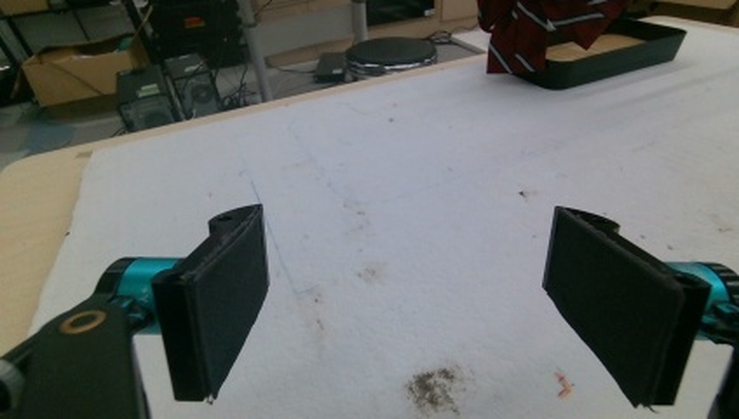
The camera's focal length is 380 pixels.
Question: What's the depth to the point at [140, 102] in inches? Return JSON.
Answer: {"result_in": 49.1}

Question: Work out how far the point at [644, 86] is from the camera's viewpoint. Report lengths in inches. Return JSON.
Answer: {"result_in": 15.6}

Question: what is distance of the point at [431, 91] to the camera
Report lengths in inches. Return JSON.
Answer: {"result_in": 16.4}

Question: depth from camera for the point at [75, 250]
Report lengths in inches. Return JSON.
Answer: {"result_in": 9.8}

Question: Tell which is farther away: the point at [708, 72] or the point at [663, 196]. Return JSON.
Answer: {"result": "point at [708, 72]"}

Question: how far is the point at [75, 250] from the point at [663, 196] in real life
Report lengths in inches. Return JSON.
Answer: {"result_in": 15.7}

Question: i need the depth for the point at [314, 185]
Report lengths in inches. Return JSON.
Answer: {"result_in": 11.5}

Question: How far do you reckon the point at [644, 86] is from the point at [708, 72] in inches? Return JSON.
Answer: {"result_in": 3.5}

